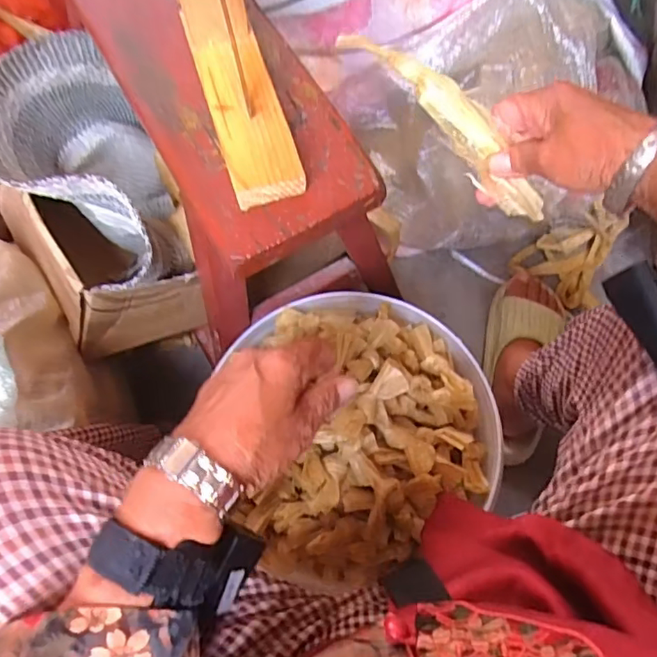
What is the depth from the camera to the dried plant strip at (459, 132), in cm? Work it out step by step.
Edge pixels: (355, 35), (543, 220)
Physical size parallel to the image plane ≈ 17.9 cm
Size in the image = √((543 − 355)² + (220 − 35)²) = 264 px
Focal length ≈ 560 px
Distance = focal length × physical size ÷ size in the image = 560 × 17.9 ÷ 264 = 38.0 cm
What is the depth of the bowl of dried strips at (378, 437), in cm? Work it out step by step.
Edge pixels: (367, 296), (367, 585)
Physical size parallel to the image plane ≈ 24.0 cm
Size in the image = 585 − 296 = 289 px
Distance = focal length × physical size ÷ size in the image = 560 × 24.0 ÷ 289 = 46.5 cm
